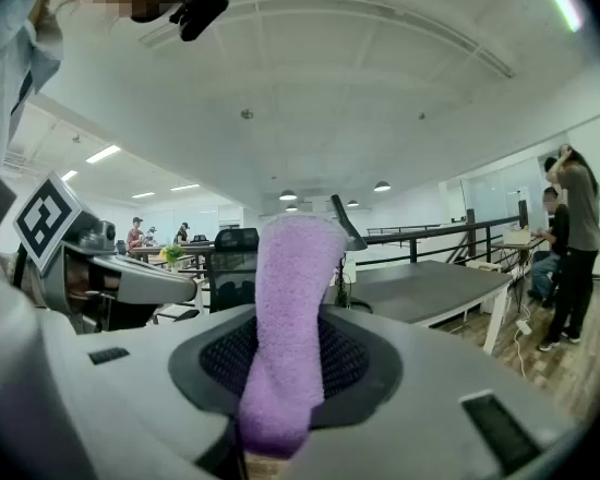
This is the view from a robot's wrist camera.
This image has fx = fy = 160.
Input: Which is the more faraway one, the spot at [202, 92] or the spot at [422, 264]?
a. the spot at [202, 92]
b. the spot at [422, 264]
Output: a.
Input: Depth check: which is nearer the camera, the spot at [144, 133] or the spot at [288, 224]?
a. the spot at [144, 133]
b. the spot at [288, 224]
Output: b.
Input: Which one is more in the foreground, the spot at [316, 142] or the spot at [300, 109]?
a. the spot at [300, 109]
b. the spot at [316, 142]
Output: a.
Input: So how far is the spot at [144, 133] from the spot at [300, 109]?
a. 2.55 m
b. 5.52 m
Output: a.
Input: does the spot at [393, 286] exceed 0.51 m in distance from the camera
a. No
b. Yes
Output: b.
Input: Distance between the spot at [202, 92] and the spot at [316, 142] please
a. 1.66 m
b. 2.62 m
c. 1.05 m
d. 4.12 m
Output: b.
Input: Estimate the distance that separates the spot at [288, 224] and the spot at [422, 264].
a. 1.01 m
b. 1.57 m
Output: b.
